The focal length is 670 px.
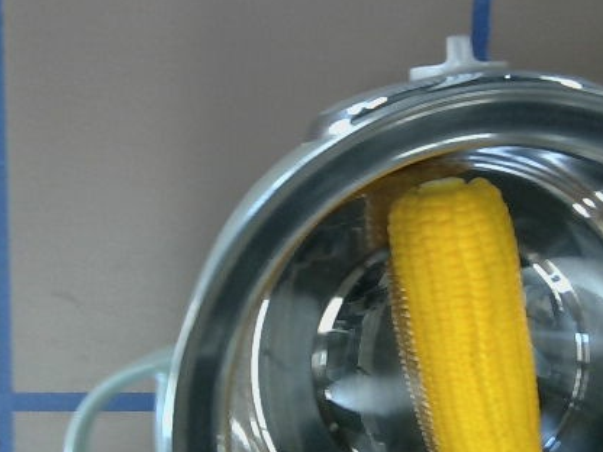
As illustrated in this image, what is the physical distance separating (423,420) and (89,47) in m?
0.238

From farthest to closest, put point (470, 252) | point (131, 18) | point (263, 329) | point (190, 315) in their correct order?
1. point (131, 18)
2. point (263, 329)
3. point (470, 252)
4. point (190, 315)

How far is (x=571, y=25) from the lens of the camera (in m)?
0.343

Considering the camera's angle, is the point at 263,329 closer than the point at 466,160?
No

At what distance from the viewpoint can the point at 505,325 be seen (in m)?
0.259

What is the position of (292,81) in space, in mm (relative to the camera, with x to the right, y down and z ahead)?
(-5, -73, 342)

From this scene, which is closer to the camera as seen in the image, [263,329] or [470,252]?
[470,252]

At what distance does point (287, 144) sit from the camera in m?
0.344

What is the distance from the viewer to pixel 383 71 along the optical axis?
1.124 feet

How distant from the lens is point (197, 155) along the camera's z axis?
1.126 ft

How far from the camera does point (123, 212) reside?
344 millimetres

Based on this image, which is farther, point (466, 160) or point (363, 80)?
point (363, 80)

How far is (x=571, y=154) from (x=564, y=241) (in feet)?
0.217

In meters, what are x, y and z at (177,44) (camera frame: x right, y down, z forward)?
(-0.061, -0.090, 0.339)

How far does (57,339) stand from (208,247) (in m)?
0.089

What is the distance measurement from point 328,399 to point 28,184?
18.1 centimetres

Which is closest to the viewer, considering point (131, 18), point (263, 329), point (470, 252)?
point (470, 252)

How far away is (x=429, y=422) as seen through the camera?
280 mm

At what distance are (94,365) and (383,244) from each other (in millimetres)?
164

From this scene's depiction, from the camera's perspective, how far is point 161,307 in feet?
1.143

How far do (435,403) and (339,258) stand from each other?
7.5 cm

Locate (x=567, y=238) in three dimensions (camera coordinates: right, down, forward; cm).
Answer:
(11.9, 0.5, 29.2)

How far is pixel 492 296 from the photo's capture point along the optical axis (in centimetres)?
25.7
